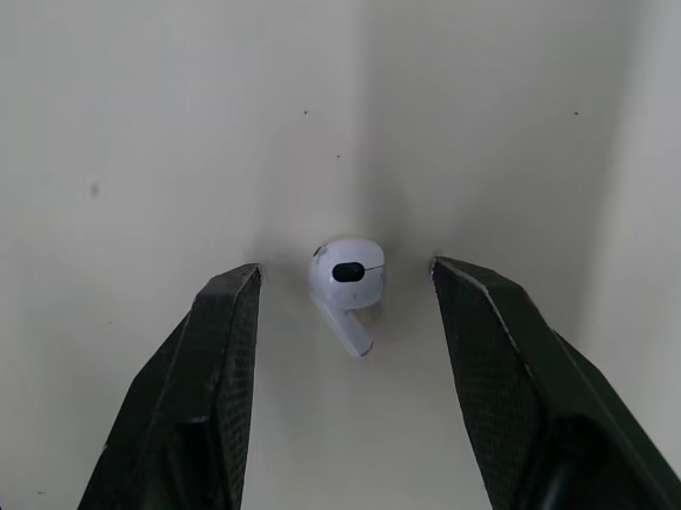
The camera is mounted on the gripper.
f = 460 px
Query: How long does the earbud @ (347, 268) measure from end to end (inches)?
Result: 1.0 inches
Query: Quick one: depth of the earbud @ (347, 268) (inches)?
Result: 3.9 inches
Query: Can I get the width of the earbud @ (347, 268) (inches)?
Result: 0.6 inches
